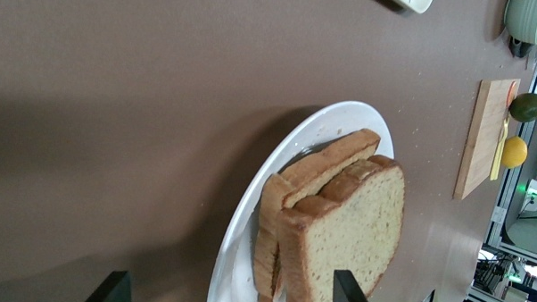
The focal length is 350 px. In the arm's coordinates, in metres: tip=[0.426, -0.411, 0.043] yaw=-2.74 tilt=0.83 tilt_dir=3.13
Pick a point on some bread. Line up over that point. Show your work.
Bread: pixel (345, 227)
Going straight down, the gripper lands at: (213, 263)
Offset right in the image ≈ 0.091 m
Offset up in the image ≈ -0.016 m (measured parallel to the ground, though from here the point appears above the landing spot)
Image right, in the arm's axes = (cos(yaw), sin(yaw)) = (cos(-2.74), sin(-2.74)) = (-0.920, -0.391)
Image up, in the arm's axes = (-sin(yaw), cos(yaw)) = (0.391, -0.920)
Move = offset right * image right + offset up * image up = 0.091 * (-0.920, -0.391) + (-0.016) * (0.391, -0.920) = (-0.090, -0.021) m
New position = tip + move = (0.426, -0.411) + (-0.090, -0.021) = (0.336, -0.432) m
Distance to move = sqrt((-0.090)^2 + (-0.021)^2) = 0.092 m
Lined up already (within 0.02 m)? 0.092 >= 0.02, so no
